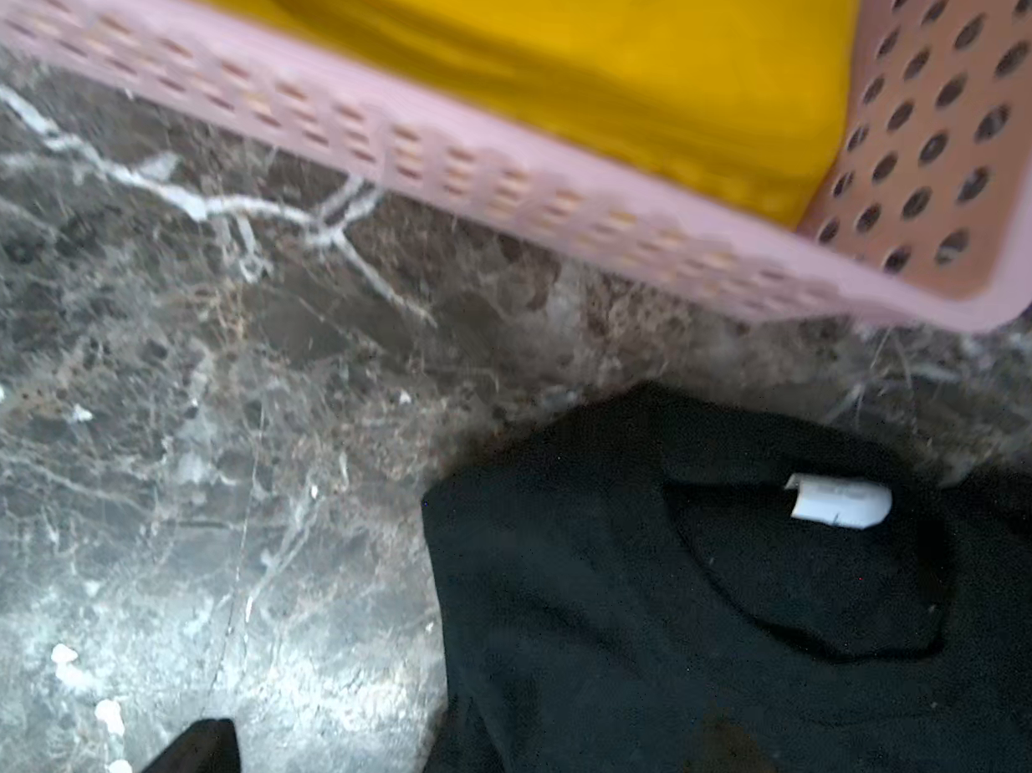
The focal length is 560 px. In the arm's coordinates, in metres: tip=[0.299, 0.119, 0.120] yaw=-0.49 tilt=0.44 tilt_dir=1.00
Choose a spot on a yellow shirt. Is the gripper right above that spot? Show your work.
Yellow shirt: at (649, 27)
Where the gripper would land: (446, 574)
Error right in the picture ≈ 0.063 m
Error up in the picture ≈ 0.163 m
Picture right, in the arm's axes = (cos(yaw), sin(yaw)) = (cos(-0.49), sin(-0.49)) = (0.882, -0.471)
Picture up, in the arm's axes = (-sin(yaw), cos(yaw)) = (0.471, 0.882)
Move = error right * picture right + error up * picture up = 0.063 * (0.882, -0.471) + 0.163 * (0.471, 0.882) = (0.132, 0.114) m
Target = tip + move = (0.299, 0.119) + (0.132, 0.114) = (0.431, 0.233) m
Distance to move = sqrt(0.132^2 + 0.114^2) = 0.174 m
Lined up (within 0.02 m)? 0.174 >= 0.02, so no
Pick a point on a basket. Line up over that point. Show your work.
Basket: at (983, 66)
Where the gripper would land: (446, 574)
Error right in the picture ≈ 0.133 m
Error up in the picture ≈ 0.132 m
Picture right, in the arm's axes = (cos(yaw), sin(yaw)) = (cos(-0.49), sin(-0.49)) = (0.882, -0.471)
Picture up, in the arm's axes = (-sin(yaw), cos(yaw)) = (0.471, 0.882)
Move = error right * picture right + error up * picture up = 0.133 * (0.882, -0.471) + 0.132 * (0.471, 0.882) = (0.179, 0.054) m
Target = tip + move = (0.299, 0.119) + (0.179, 0.054) = (0.478, 0.173) m
Distance to move = sqrt(0.179^2 + 0.054^2) = 0.187 m
Lined up before moving (within 0.02 m)? 0.187 >= 0.02, so no
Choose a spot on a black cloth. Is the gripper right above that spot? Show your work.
Black cloth: at (989, 654)
Where the gripper would land: (446, 574)
Error right in the picture ≈ 0.157 m
Error up in the picture ≈ -0.014 m
Picture right, in the arm's axes = (cos(yaw), sin(yaw)) = (cos(-0.49), sin(-0.49)) = (0.882, -0.471)
Picture up, in the arm's axes = (-sin(yaw), cos(yaw)) = (0.471, 0.882)
Move = error right * picture right + error up * picture up = 0.157 * (0.882, -0.471) + (-0.014) * (0.471, 0.882) = (0.132, -0.086) m
Target = tip + move = (0.299, 0.119) + (0.132, -0.086) = (0.431, 0.033) m
Distance to move = sqrt(0.132^2 + (-0.086)^2) = 0.158 m
Lined up (within 0.02 m)? 0.158 >= 0.02, so no
